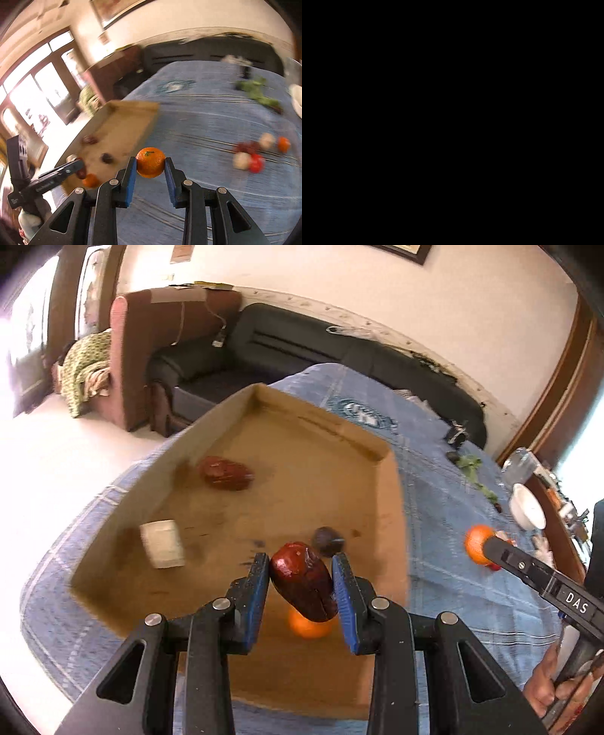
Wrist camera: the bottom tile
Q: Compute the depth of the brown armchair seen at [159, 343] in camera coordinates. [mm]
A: 915 mm or so.
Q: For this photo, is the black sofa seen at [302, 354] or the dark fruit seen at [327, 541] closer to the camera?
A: The dark fruit, by the look of it.
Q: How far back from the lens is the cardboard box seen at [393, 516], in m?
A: The camera is 0.218 m from the cardboard box seen at [393, 516].
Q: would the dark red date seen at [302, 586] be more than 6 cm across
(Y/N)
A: N
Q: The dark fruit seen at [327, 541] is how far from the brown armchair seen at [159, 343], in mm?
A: Just about 1442 mm.
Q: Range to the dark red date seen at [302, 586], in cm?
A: Around 10.8 cm.
